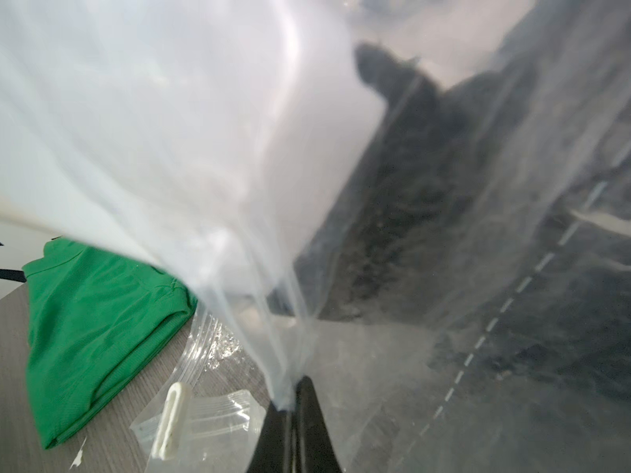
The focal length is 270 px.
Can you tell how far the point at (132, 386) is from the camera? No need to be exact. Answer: 10 inches
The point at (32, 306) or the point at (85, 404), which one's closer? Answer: the point at (85, 404)
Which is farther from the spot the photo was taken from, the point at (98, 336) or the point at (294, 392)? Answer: the point at (98, 336)
